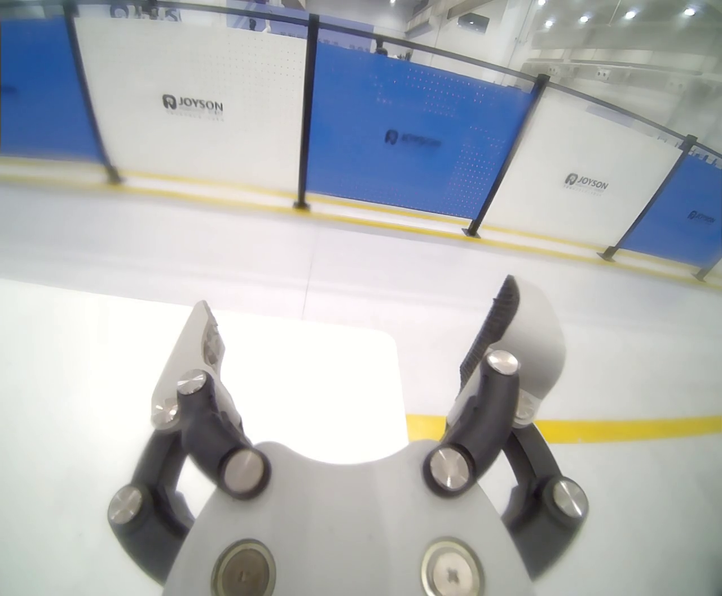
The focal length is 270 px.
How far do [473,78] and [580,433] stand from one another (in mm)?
1983

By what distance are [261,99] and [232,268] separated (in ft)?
3.591

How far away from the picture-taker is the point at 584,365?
1372 mm

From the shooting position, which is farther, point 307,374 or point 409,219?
point 409,219

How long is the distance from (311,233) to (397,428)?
1.582m

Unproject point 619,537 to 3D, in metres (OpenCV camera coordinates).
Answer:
(0.927, 0.900, 0.841)

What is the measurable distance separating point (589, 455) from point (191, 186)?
2785 millimetres

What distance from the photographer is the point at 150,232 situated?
61.57 inches

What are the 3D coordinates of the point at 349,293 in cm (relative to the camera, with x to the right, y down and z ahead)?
(-5.8, 4.1, 146.4)

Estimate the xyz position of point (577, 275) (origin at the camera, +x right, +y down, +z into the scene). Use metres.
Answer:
(1.661, -0.079, 2.017)

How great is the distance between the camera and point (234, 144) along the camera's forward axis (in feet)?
5.978

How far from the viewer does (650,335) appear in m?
1.637

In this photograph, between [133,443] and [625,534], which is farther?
[625,534]

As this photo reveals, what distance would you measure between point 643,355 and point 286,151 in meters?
2.591

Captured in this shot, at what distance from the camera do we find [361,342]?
0.471m

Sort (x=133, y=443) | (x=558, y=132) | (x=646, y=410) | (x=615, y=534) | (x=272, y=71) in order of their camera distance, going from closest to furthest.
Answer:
(x=133, y=443) → (x=615, y=534) → (x=646, y=410) → (x=272, y=71) → (x=558, y=132)

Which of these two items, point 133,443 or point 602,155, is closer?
point 133,443

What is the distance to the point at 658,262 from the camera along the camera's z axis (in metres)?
2.470

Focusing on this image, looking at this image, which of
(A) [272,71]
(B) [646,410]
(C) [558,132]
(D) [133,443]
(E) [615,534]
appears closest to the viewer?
(D) [133,443]

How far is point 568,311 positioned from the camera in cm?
167.5

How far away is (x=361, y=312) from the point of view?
54.39 inches

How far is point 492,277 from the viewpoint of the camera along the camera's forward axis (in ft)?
5.903

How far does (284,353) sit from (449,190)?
2.003 m
